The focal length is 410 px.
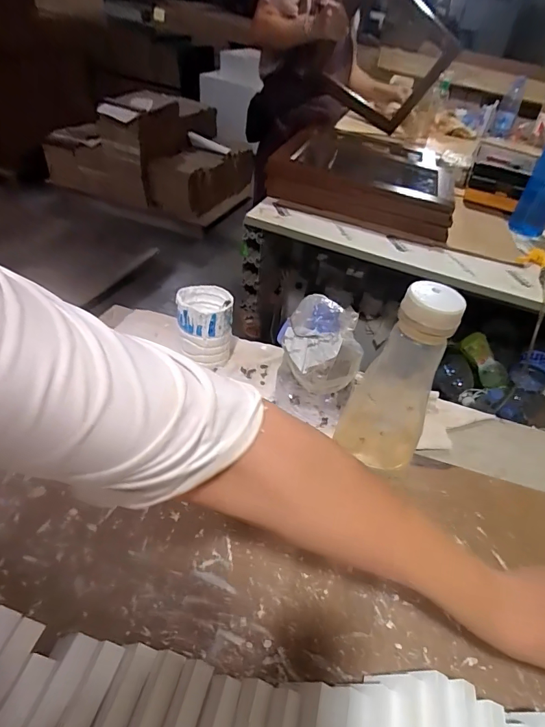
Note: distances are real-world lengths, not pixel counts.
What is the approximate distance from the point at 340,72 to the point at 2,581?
2.055 metres

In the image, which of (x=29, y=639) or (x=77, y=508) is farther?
(x=77, y=508)

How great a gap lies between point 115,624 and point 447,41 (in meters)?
2.213

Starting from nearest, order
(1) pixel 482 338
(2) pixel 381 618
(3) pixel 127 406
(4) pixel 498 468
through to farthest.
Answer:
(3) pixel 127 406
(2) pixel 381 618
(4) pixel 498 468
(1) pixel 482 338

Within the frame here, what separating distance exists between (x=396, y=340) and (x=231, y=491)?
165 mm

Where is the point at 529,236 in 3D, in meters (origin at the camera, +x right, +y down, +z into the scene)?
(0.766, -0.342, 1.255)

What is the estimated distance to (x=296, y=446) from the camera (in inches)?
8.78

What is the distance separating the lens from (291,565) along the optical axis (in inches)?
13.18

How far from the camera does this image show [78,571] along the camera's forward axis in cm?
31.6

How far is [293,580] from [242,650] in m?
0.070

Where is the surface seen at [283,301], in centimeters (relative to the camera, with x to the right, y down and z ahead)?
(4.8, -17.3, 147.7)

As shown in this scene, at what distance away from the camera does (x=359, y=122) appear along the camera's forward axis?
6.657 ft

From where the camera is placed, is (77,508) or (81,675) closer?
(81,675)

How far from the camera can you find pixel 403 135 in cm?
217.1

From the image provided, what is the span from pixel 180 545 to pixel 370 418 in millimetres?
202

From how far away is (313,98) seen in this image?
1848mm

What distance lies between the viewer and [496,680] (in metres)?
0.268

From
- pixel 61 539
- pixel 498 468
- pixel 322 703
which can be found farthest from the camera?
pixel 498 468

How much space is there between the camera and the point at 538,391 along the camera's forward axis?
44.86 inches

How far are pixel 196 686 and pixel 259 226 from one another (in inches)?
40.21

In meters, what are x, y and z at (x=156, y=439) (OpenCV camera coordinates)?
(-0.056, 0.041, 0.201)

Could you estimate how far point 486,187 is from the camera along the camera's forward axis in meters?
1.378

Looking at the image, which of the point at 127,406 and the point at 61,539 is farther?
the point at 61,539
